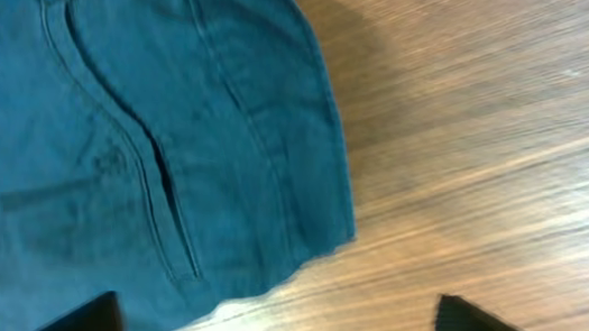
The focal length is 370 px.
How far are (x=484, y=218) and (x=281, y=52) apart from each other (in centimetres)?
11.6

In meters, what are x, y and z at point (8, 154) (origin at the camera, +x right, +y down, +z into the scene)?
(-0.148, -0.006, 0.184)

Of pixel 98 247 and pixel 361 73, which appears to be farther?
pixel 98 247

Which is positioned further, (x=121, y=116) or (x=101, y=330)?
(x=121, y=116)

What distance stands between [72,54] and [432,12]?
0.518 ft

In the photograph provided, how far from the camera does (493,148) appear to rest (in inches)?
6.19

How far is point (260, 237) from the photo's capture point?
171 mm

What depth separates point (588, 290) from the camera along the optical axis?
166 millimetres

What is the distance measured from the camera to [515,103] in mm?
152

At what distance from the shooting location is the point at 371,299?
7.23 inches

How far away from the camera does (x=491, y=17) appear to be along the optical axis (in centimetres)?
14.5

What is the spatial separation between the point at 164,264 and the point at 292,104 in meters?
0.104

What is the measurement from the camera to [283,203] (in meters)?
0.166

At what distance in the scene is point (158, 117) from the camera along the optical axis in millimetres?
166

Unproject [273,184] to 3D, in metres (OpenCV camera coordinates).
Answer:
(-0.010, 0.009, 0.164)

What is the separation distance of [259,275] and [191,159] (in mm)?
67

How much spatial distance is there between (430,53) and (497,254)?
97 mm

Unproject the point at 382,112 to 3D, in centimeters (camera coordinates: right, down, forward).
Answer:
(3.8, -2.3, 16.0)

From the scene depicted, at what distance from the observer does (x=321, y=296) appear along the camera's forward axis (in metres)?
0.188

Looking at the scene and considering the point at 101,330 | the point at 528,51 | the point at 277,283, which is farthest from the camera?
the point at 277,283

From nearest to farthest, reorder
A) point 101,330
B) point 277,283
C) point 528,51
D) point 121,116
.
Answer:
point 101,330, point 528,51, point 121,116, point 277,283

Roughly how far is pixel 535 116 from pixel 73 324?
17.3 cm
